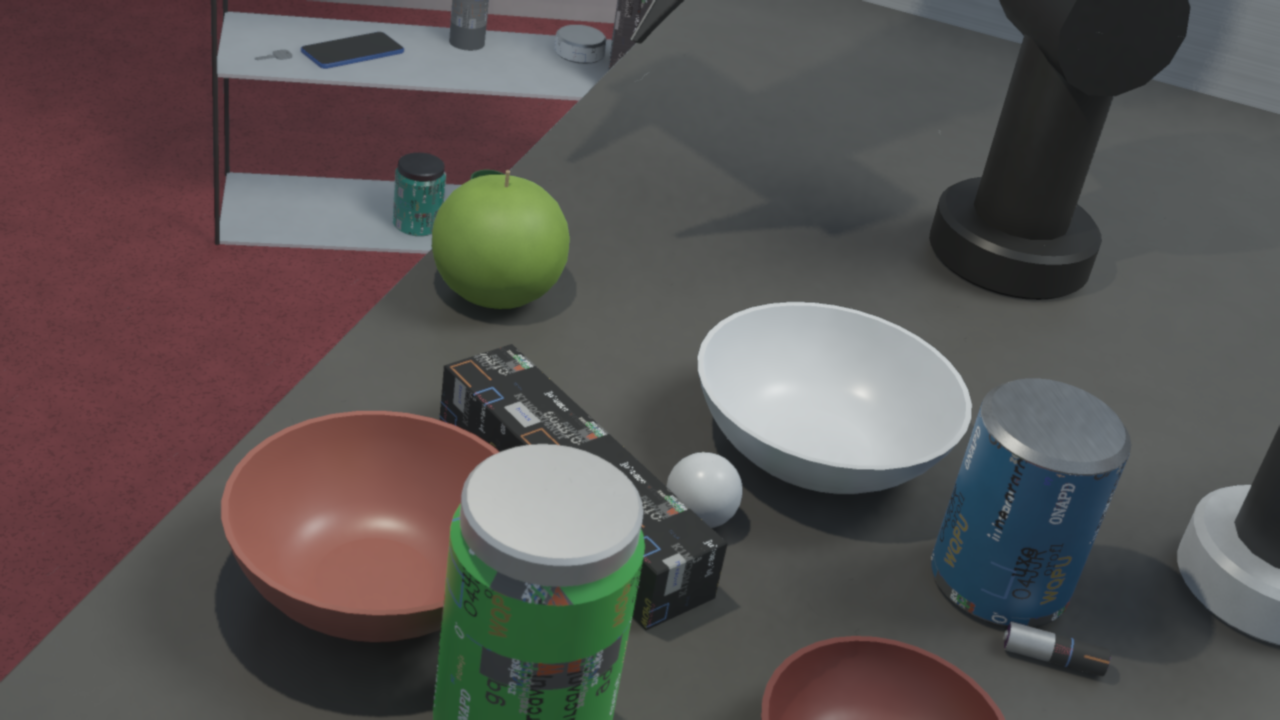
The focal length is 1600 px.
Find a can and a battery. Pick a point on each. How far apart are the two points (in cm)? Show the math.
Can: at (1029, 501), depth ~ 76.6 cm
Battery: at (1057, 649), depth ~ 79.1 cm
Difference across the image ~ 7.8 cm
Depth difference = 79.1 - 76.6 = 2.5 cm
Straight-line distance = sqrt(difference across the image**2 + depth difference**2) = sqrt(7.8**2 + 2.5**2) = 8.2 cm
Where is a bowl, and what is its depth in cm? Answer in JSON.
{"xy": [831, 396], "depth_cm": 94.8}
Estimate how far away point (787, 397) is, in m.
0.94
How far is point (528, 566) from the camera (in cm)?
61.1
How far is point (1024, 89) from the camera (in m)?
1.04
